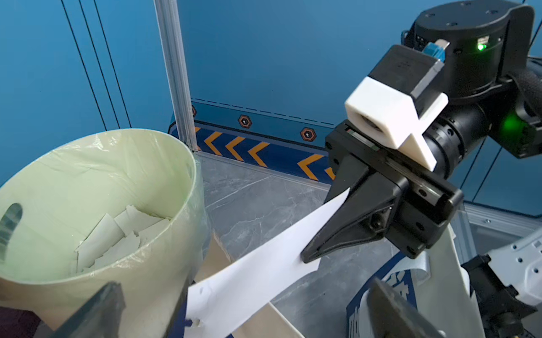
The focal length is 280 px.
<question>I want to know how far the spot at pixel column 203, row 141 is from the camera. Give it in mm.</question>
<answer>The camera is 957 millimetres from the spot at pixel column 203, row 141.</answer>
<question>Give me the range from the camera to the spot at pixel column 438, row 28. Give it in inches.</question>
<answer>Maybe 8.3 inches.</answer>
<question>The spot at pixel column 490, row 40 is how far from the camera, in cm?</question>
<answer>It's about 20.5 centimetres away.</answer>
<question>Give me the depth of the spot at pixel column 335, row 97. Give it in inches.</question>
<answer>The spot at pixel column 335, row 97 sits about 28.1 inches away.</answer>
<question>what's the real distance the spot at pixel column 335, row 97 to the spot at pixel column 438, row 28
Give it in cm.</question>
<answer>The distance is about 50.9 centimetres.</answer>
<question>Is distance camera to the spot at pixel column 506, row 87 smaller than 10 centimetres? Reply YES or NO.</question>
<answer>NO</answer>
